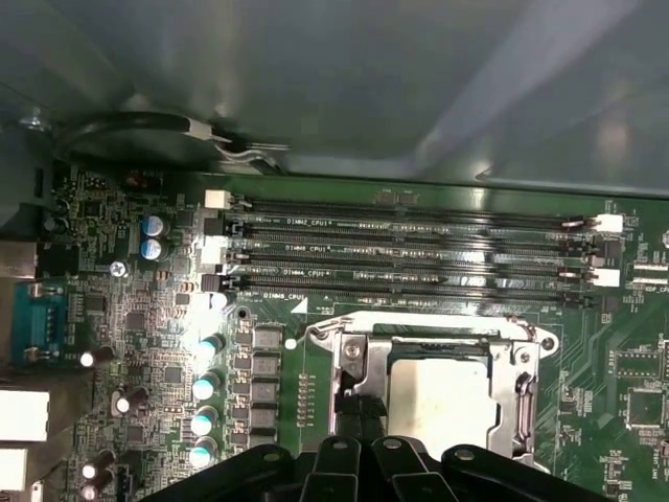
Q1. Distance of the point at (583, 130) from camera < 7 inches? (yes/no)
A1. yes

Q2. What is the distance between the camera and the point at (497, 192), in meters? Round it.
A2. roughly 0.17 meters

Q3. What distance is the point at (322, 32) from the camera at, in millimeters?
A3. roughly 76 millimeters

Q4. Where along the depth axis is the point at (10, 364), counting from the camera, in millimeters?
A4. roughly 153 millimeters

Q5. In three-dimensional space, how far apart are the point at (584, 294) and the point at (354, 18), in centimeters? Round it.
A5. roughly 15 centimeters

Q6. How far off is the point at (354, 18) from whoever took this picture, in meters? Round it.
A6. roughly 0.07 meters

